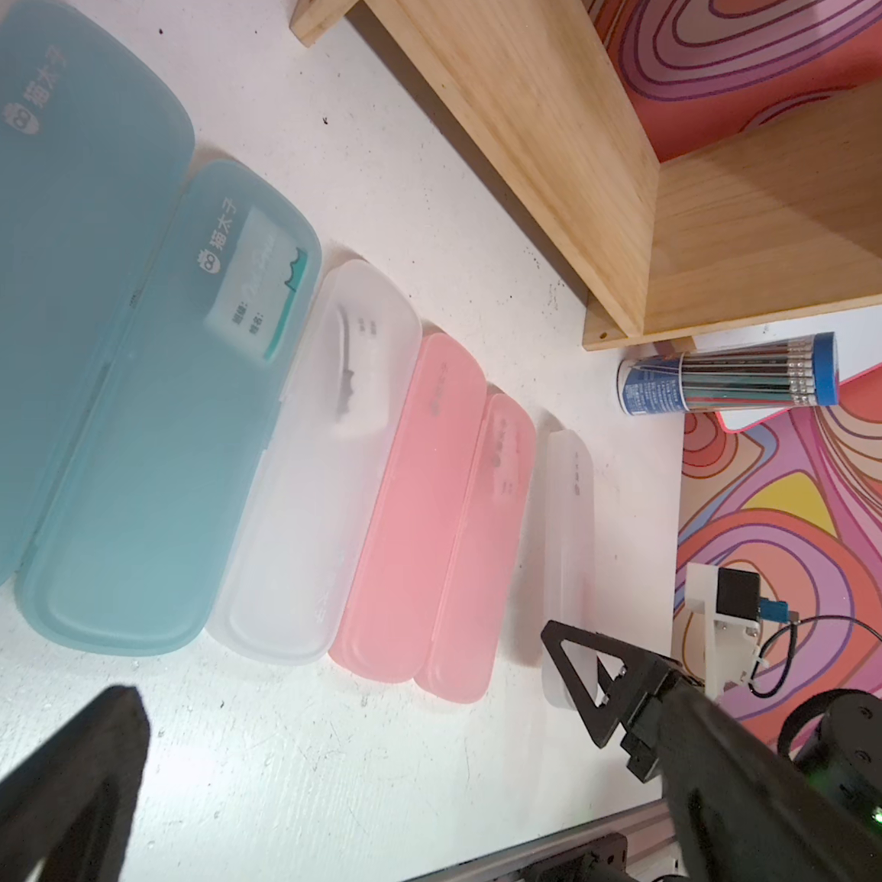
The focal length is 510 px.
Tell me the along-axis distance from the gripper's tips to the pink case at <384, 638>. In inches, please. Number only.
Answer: 6.4
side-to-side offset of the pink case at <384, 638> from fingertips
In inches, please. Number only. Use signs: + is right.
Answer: -0.7
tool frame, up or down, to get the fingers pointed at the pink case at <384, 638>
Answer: down
